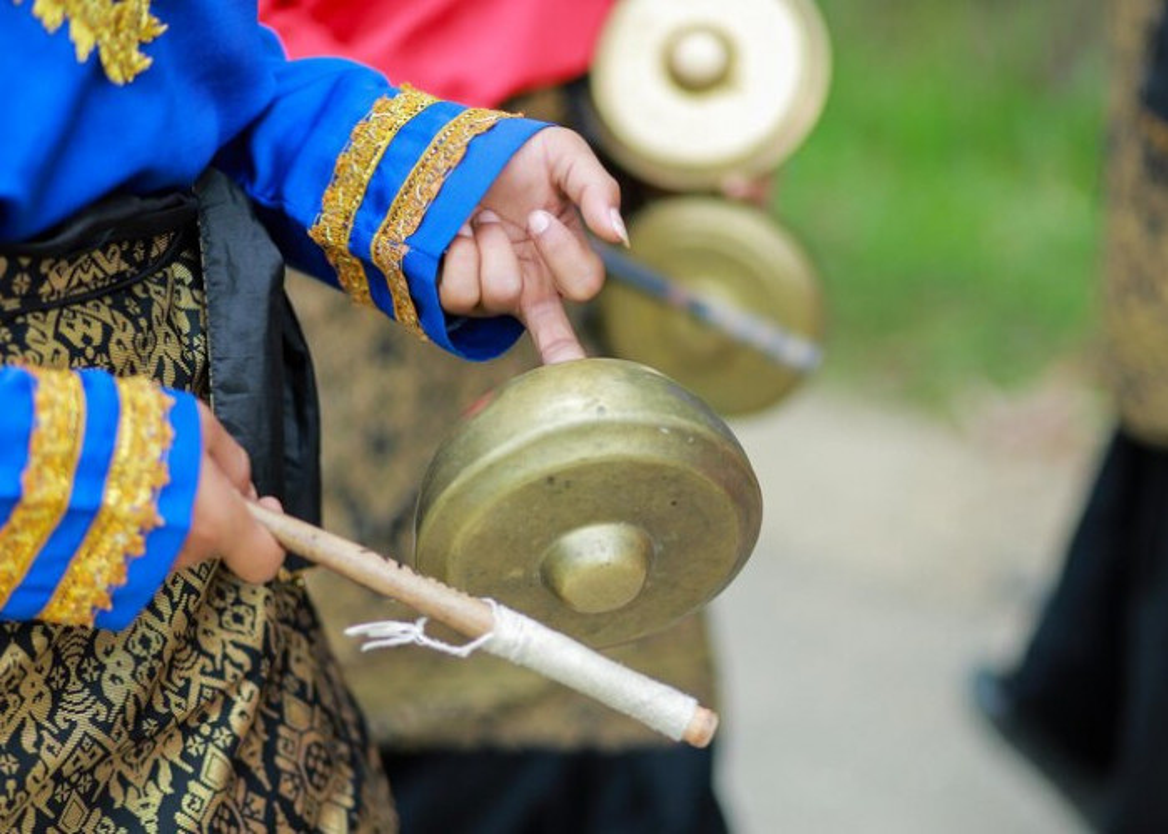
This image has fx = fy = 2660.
Q: Does the background gong at column 726, row 279 measure less than 0.1 metres from side to side?
A: Yes
B: No
A: B
Q: How far away does the mallet handle at column 451, row 607 sit from the point where this was shot?
A: 0.53 metres
B: 2.50 metres
C: 5.43 metres
D: 1.15 metres
A: D
Q: Estimate how far from the lens the background gong at column 726, row 279 is.
A: 1.97 metres
B: 4.08 metres
A: A
